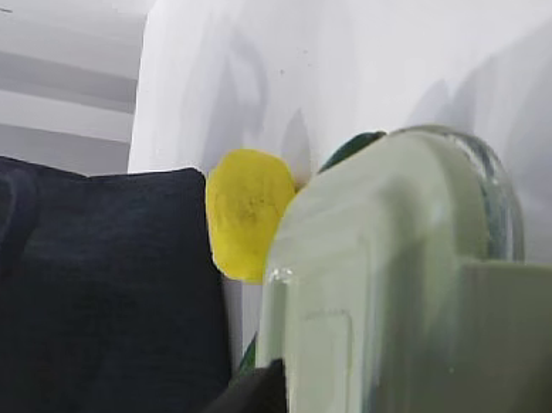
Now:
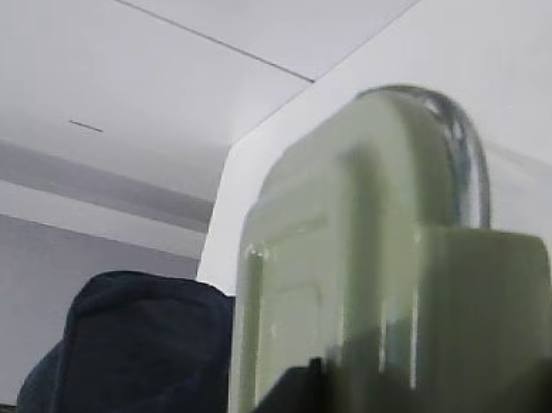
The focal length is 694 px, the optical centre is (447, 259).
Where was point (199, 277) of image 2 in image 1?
[131, 166]
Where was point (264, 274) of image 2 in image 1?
moved
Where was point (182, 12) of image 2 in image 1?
out of view
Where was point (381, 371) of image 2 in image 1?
moved
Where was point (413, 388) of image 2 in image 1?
moved
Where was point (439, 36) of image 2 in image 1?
out of view
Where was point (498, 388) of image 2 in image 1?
moved
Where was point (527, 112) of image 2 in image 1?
out of view
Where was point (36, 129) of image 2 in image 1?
out of view
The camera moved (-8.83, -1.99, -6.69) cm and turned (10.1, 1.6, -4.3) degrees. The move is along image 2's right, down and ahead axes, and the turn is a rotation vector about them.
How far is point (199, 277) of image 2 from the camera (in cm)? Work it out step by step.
In image 1: (131, 166)
Lens distortion: small
Corrected for the turn = (131, 166) rotated by (-10.1, -1.6, 4.3) degrees = (114, 264)
Shift in x = 114 - 199 = -85 px
Pixels from centre = 114 - 447 = -333 px
Depth = (focal length * move right - pixels from centre * move ahead) / shift = (694 * (-8.83) - (-333) * (-6.69)) / (-85) = (-6128.02 - 2227.77) / (-85) = -8355.79 / (-85) = 98.3 cm
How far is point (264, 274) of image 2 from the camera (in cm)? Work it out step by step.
In image 1: it moved, so can't triangulate
Depth by eye ≈ 15.8 cm
